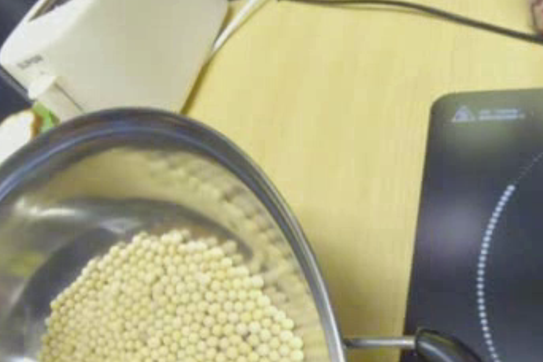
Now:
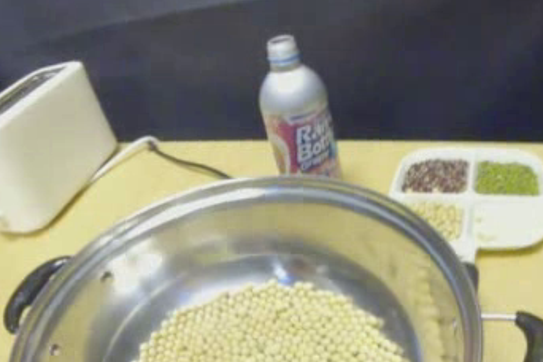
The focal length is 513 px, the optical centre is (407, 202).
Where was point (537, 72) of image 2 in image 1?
out of view
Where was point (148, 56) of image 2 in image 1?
out of view
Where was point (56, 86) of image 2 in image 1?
out of view
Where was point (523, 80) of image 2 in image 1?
out of view
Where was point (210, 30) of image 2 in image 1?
out of view
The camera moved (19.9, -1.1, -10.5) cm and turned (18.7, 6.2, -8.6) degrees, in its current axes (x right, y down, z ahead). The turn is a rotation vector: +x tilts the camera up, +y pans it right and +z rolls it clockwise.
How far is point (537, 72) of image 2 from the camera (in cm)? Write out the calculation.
Match in image 1: out of view, so can't triangulate
Depth ≈ 62.8 cm
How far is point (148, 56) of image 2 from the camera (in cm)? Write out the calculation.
Match in image 1: out of view, so can't triangulate
Depth ≈ 68.9 cm
